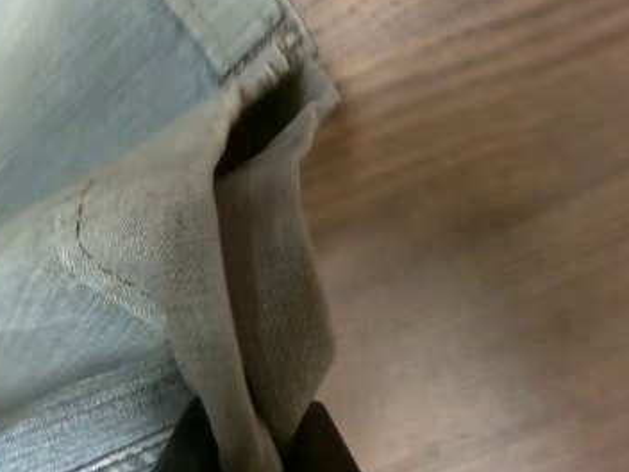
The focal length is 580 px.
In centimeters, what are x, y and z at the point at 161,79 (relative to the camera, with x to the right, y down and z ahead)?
(-6.4, -6.5, 23.5)

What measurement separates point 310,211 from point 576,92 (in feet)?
0.34

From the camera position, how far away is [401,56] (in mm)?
217

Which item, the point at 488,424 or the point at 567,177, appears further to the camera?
the point at 488,424

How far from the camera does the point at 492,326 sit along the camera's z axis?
0.783ft

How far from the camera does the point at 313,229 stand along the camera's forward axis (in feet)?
0.78

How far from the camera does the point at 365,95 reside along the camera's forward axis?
22.2 centimetres

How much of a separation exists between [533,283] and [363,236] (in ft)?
0.22

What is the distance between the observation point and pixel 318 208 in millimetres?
236

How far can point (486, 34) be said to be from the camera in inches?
8.34

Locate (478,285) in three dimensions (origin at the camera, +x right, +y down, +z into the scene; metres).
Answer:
(0.063, 0.019, 0.235)

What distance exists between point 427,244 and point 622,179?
7.2cm

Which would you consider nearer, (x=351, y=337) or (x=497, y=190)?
(x=497, y=190)

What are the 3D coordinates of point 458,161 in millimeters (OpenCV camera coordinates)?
(53, -28, 224)

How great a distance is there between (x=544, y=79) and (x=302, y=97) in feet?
0.28

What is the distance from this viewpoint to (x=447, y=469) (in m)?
0.26

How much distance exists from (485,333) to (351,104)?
0.10 metres

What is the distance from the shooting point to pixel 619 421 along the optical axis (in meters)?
0.24

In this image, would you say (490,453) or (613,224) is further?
(490,453)

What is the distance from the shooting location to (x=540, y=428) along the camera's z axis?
9.72 inches

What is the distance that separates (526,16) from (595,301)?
0.356 feet
